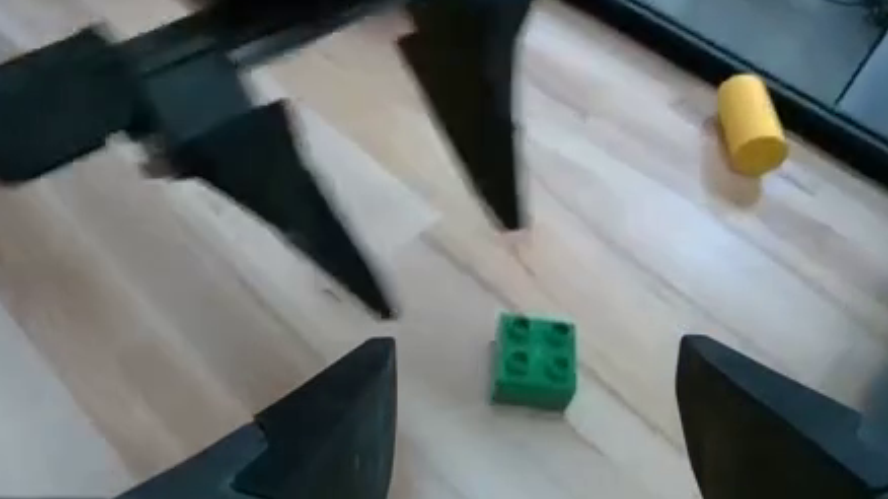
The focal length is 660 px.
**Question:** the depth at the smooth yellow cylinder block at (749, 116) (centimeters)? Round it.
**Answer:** Somewhere near 38 cm.

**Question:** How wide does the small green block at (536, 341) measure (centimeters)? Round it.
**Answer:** Maybe 3 cm.

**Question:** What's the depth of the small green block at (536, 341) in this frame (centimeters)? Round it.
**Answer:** Looks like 27 cm.

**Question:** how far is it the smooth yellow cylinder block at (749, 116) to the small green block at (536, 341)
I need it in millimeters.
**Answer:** Just about 213 mm.

